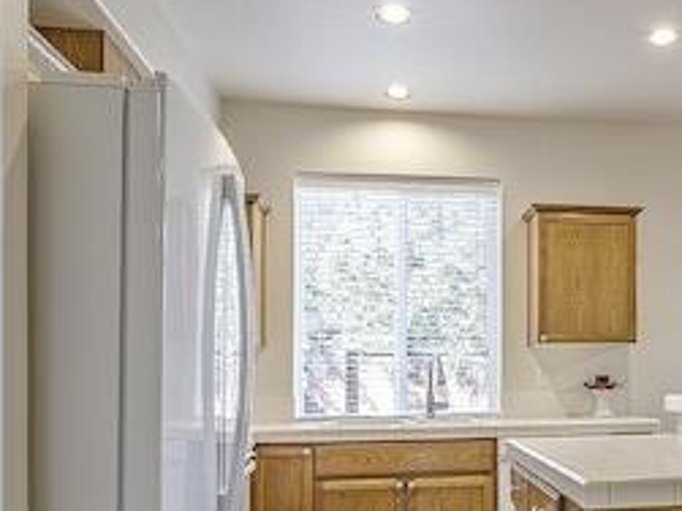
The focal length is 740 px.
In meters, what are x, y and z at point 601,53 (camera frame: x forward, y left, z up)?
(3.57, -1.28, 0.99)

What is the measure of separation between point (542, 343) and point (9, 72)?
3293mm

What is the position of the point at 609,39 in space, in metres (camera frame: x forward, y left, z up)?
(3.42, -1.27, 1.01)

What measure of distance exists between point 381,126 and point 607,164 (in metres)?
1.41

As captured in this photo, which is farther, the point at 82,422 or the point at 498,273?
the point at 498,273

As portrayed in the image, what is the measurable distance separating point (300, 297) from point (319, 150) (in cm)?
87

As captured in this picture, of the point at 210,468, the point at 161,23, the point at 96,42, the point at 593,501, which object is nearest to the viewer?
the point at 593,501

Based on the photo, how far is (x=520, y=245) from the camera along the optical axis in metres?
4.46

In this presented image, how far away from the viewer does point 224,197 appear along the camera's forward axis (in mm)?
2041

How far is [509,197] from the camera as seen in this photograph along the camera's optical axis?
4.55 metres

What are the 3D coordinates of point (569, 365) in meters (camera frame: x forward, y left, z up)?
(4.37, -1.42, -0.67)

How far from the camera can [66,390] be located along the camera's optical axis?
1.67m

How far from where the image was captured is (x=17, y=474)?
1.59 metres

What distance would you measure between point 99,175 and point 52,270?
21cm

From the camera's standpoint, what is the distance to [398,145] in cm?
465

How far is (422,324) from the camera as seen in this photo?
14.8 feet

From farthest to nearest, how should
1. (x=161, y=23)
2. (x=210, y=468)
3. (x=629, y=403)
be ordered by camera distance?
(x=629, y=403), (x=161, y=23), (x=210, y=468)

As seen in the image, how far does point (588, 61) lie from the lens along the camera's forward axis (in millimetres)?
3680

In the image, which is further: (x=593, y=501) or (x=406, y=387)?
(x=406, y=387)

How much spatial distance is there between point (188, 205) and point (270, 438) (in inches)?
88.4

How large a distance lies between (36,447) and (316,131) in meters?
3.27

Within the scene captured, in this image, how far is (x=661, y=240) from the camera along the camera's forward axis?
14.5 ft

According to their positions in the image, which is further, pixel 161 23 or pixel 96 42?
pixel 161 23
